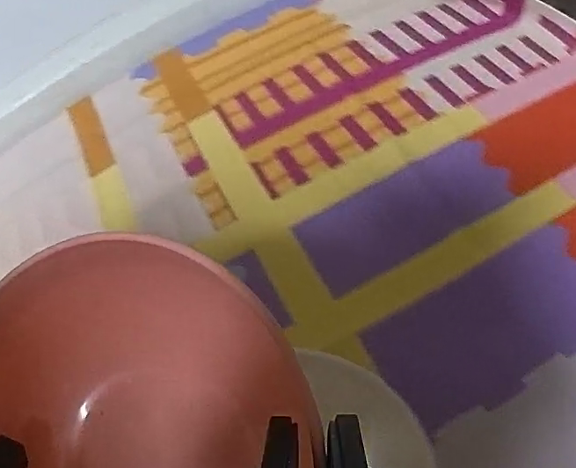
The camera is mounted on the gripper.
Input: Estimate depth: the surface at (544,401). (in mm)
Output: 227 mm.
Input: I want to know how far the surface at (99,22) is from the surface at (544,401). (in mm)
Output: 435 mm.
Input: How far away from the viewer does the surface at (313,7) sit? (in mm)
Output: 449 mm.
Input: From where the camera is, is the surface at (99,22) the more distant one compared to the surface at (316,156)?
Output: Yep.
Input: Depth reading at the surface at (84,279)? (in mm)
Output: 150 mm.
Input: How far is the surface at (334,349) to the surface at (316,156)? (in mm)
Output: 135 mm.
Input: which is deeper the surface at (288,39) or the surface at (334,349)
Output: The surface at (288,39).
